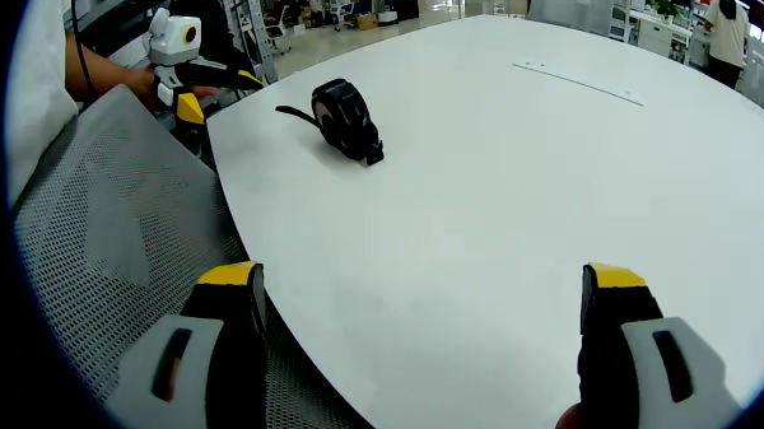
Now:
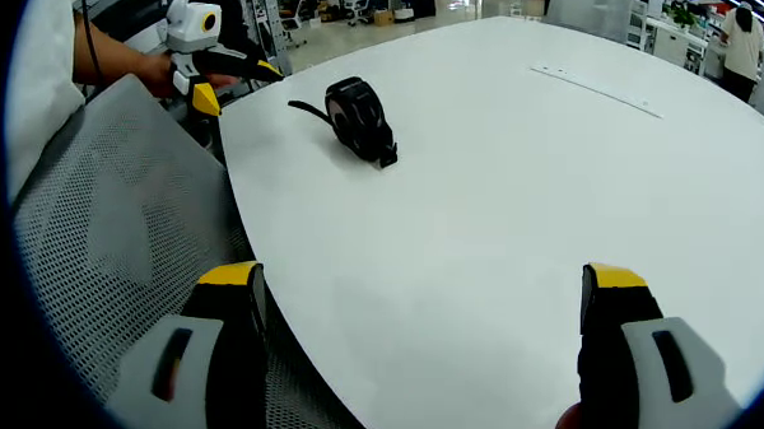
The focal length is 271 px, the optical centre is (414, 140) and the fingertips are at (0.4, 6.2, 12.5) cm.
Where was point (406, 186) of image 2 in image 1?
[397, 185]
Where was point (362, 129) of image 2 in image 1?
[348, 128]
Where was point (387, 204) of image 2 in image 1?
[377, 201]
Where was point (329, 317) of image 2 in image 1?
[328, 317]
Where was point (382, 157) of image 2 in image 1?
[369, 155]
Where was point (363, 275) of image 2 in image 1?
[357, 272]
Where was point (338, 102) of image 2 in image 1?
[324, 103]
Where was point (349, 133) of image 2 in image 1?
[336, 133]
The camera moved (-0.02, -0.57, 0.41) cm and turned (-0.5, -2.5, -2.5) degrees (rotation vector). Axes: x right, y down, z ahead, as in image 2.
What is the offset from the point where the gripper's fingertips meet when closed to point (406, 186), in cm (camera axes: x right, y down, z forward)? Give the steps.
In image 1: (397, 185)
Lens distortion: small
Corrected for the turn = (397, 185) rotated by (0.5, 2.5, 2.5) degrees = (407, 182)
Shift in y = 182 - 186 = -4 px, too small to triangulate
Depth ≈ 27.6 cm
Right of the camera = (x - centre x) · depth / focal length = (406 - 414) · 27.6 / 271 = -0.8 cm
Down from the camera = (y - centre y) · depth / focal length = (186 - 140) · 27.6 / 271 = 4.7 cm
From the fingertips = (right, down, depth) - fingertips = (-0.8, 4.7, 27.6) - (0.4, 6.2, 12.5) = (-1.2, -1.5, 15.1) cm
Would the fingertips close on that exact spot? no
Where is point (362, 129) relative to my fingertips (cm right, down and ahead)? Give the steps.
In image 1: (348, 128)
Lens distortion: small
Corrected for the turn = (348, 128) rotated by (0.5, 2.5, 2.5) degrees = (361, 123)
Shift in y = 123 - 129 = -6 px, too small to triangulate
Depth ≈ 29.2 cm
Right of the camera ≈ -5.7 cm
Down from the camera ≈ -1.3 cm
From the fingertips = (right, down, depth) - fingertips = (-5.7, -1.3, 29.2) - (0.4, 6.2, 12.5) = (-6.1, -7.5, 16.7) cm
Would the fingertips close on that exact spot? no
